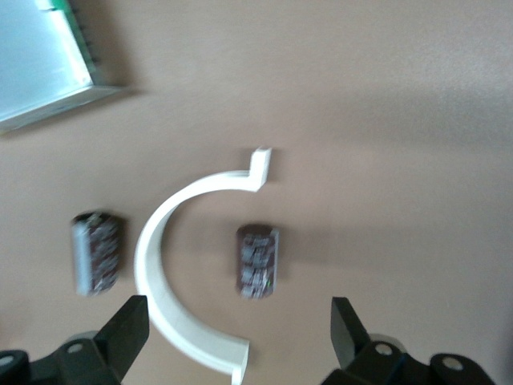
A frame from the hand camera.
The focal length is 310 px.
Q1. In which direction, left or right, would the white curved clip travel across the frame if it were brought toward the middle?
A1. right

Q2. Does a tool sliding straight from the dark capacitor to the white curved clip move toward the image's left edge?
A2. yes

